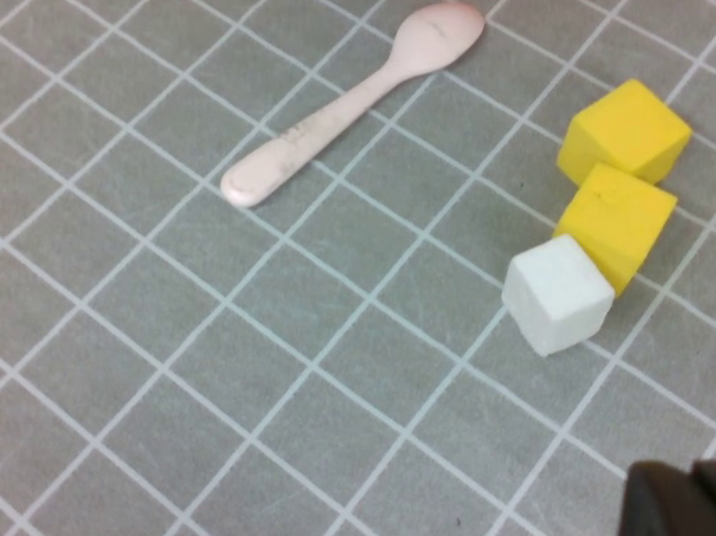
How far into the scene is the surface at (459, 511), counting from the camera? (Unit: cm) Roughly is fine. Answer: Approximately 33cm
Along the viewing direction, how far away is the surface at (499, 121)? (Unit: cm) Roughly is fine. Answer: Approximately 41cm
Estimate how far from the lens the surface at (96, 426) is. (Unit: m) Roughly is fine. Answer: Approximately 0.34m
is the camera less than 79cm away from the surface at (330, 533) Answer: Yes
